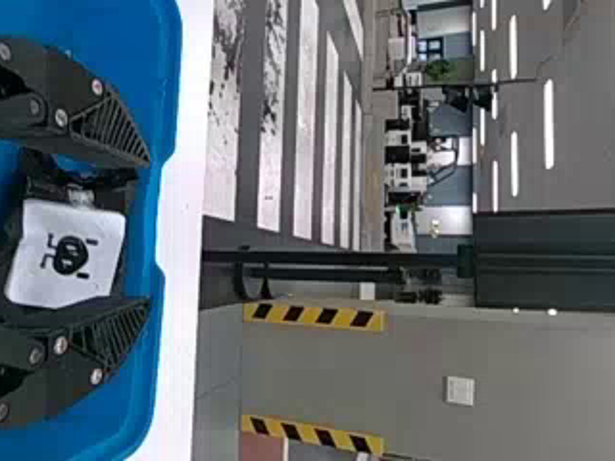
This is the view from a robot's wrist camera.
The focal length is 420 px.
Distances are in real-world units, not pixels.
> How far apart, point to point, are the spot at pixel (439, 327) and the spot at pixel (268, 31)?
2.14 m.
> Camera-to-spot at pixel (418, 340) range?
2.14 m.
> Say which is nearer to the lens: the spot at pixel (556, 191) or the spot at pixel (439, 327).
The spot at pixel (439, 327).
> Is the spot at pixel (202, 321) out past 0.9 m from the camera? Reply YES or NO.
YES.
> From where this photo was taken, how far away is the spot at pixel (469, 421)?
2.04 m.
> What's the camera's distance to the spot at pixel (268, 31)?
2.76 m.
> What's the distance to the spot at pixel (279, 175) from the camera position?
2.99 m.
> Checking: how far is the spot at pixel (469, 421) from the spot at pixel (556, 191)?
4.65 m.
